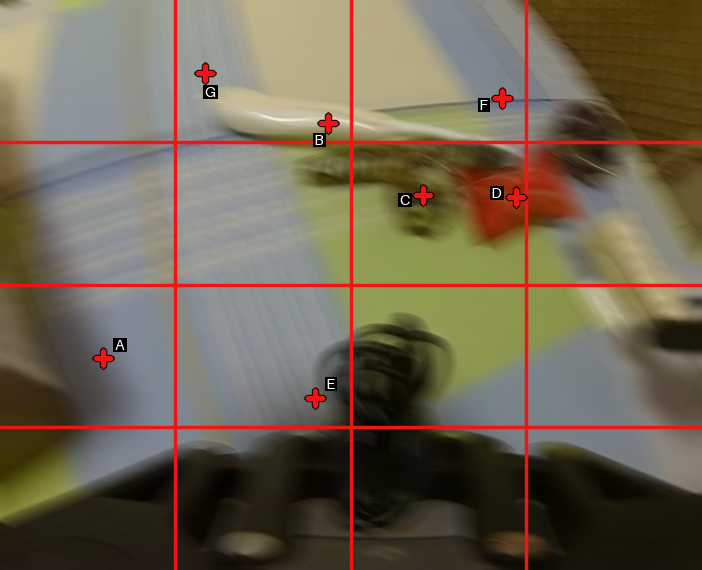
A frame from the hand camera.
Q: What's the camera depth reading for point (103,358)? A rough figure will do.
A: 180 millimetres.
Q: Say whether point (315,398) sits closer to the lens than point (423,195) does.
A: Yes.
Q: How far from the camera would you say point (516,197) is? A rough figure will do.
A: 248 millimetres.
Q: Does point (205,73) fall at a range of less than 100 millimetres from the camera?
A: No.
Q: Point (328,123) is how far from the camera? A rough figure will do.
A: 233 millimetres.
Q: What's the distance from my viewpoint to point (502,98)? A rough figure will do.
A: 317 millimetres.
